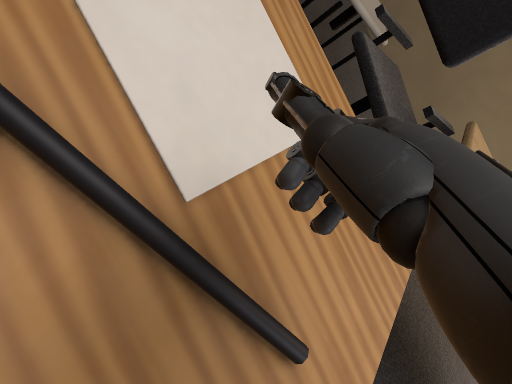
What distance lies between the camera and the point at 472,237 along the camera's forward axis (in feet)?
0.20

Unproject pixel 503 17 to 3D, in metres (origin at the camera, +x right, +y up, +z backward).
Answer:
(0.868, 0.612, -1.162)

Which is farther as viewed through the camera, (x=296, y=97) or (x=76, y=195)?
(x=76, y=195)

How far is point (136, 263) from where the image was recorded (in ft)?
0.63

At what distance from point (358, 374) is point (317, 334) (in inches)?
2.66

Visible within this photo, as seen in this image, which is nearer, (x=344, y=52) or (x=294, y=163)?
(x=294, y=163)

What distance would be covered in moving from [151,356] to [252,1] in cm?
38.1

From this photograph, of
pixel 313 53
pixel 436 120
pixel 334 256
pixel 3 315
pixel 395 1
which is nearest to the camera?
pixel 3 315

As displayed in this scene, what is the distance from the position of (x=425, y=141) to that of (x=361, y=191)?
0.080 ft

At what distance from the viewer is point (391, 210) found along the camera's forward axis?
3.09 inches

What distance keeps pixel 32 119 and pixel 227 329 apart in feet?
0.55

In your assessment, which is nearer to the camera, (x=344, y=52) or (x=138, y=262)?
(x=138, y=262)

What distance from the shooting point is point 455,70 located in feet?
11.74

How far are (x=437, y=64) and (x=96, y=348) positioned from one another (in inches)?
170.00

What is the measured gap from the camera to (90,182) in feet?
0.57

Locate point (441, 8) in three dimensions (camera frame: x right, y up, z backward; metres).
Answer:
(0.737, 0.729, -1.317)

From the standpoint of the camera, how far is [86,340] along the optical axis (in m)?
0.16

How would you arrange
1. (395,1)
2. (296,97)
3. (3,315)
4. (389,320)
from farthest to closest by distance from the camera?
(395,1) → (389,320) → (3,315) → (296,97)

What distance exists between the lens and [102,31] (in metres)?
0.22

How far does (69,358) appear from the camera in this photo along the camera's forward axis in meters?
0.15

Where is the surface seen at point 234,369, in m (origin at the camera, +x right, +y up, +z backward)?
(-0.014, -0.116, -0.216)

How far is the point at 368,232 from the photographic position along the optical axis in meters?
0.08
